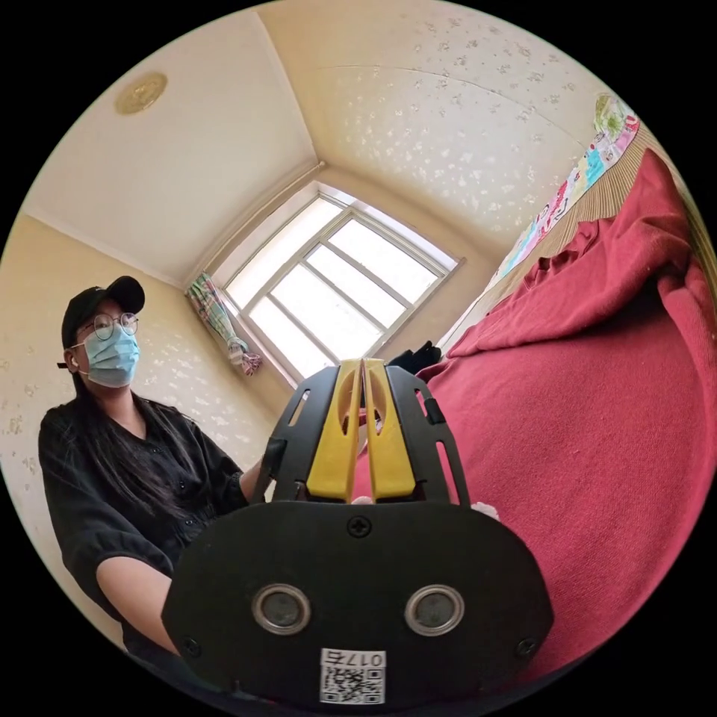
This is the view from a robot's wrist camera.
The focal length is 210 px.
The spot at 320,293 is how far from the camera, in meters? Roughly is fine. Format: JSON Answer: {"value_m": 1.9}
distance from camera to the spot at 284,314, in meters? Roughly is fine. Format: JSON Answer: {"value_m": 1.9}
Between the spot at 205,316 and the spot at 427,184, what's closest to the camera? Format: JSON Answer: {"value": "spot at 427,184"}
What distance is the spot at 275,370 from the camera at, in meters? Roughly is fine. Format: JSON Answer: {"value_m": 1.7}
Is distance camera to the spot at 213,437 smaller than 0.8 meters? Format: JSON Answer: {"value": false}
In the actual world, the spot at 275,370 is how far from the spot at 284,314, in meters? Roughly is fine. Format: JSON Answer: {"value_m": 0.6}
